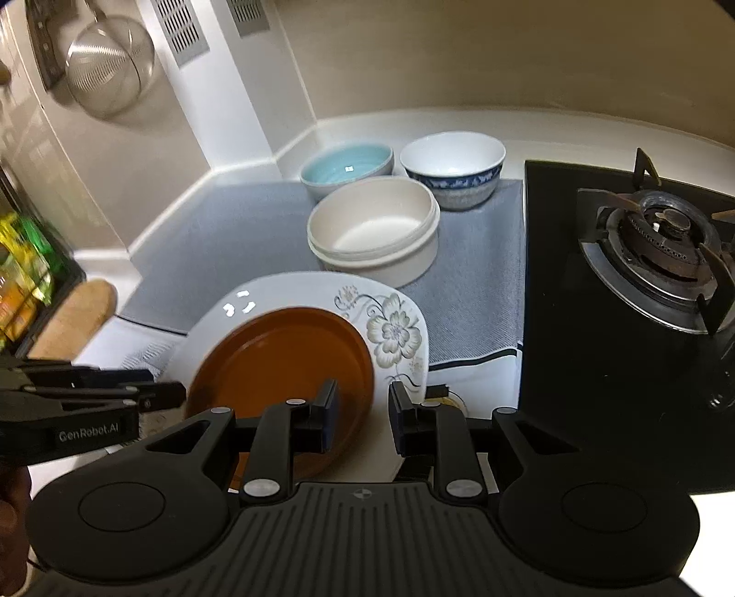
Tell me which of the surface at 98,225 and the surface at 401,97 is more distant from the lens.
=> the surface at 401,97
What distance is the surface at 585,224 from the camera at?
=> 0.260m
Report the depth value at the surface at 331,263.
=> 0.288m
